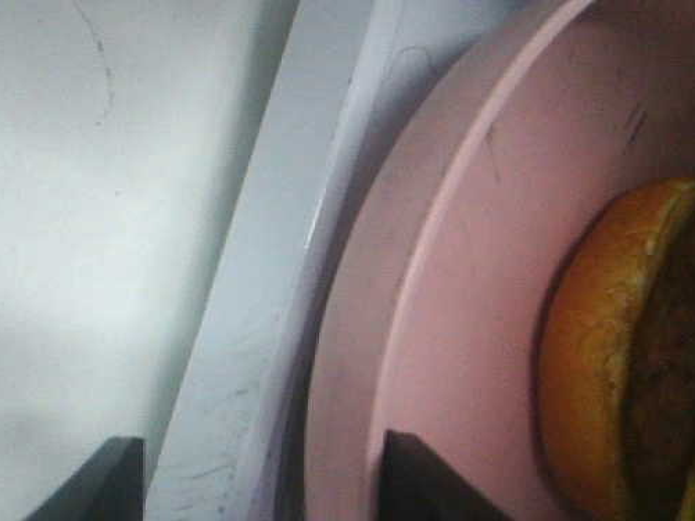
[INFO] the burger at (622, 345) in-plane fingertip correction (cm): right: 9.2; up: 0.0
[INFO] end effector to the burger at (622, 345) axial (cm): 5.7
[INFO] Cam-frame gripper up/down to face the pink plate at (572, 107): up
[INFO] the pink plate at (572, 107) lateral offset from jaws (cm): right: 8.1
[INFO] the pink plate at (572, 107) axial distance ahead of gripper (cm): 8.1
